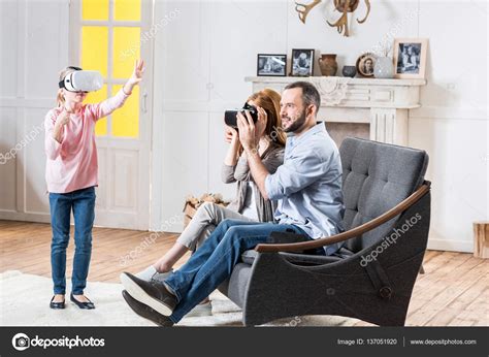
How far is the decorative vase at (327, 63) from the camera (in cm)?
657.8
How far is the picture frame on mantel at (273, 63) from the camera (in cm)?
678.9
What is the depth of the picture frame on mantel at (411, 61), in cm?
650.8
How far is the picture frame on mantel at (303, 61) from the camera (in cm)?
671.9
